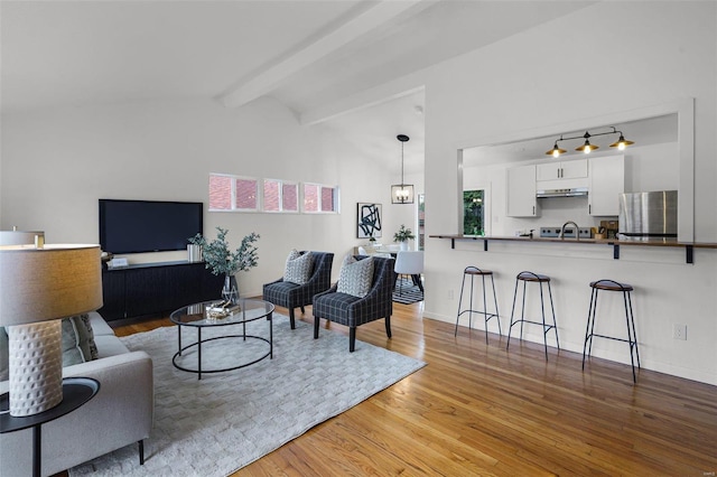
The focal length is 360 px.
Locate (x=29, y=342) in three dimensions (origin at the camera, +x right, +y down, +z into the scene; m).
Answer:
(-1.23, 0.39, 1.33)

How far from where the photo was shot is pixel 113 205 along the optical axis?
468cm

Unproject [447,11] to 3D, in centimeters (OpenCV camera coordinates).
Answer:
(92, -234, 367)

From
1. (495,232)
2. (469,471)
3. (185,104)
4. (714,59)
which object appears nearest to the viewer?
(469,471)

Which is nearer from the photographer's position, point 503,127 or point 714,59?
point 714,59

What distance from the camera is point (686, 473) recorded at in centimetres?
186

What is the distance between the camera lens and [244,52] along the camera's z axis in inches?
158

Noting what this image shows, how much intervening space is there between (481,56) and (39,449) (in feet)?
15.9

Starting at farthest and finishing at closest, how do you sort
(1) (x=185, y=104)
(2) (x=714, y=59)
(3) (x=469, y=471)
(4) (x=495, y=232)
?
1. (4) (x=495, y=232)
2. (1) (x=185, y=104)
3. (2) (x=714, y=59)
4. (3) (x=469, y=471)

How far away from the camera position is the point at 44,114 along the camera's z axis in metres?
4.16

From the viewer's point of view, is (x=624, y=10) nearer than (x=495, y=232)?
Yes

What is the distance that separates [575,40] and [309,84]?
12.2 ft

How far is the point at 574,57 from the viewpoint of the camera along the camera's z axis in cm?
348

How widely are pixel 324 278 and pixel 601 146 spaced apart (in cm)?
479

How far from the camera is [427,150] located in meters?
4.71

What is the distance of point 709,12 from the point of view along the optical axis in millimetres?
2812

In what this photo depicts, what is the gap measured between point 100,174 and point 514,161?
6.74 metres

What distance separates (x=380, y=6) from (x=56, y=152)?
13.4ft

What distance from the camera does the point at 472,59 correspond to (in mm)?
4234

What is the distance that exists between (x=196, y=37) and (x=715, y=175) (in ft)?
15.3

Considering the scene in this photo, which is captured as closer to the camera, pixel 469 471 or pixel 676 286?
pixel 469 471

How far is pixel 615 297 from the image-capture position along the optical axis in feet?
10.9

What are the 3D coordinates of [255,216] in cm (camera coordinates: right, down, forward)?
(-179, -38, 621)
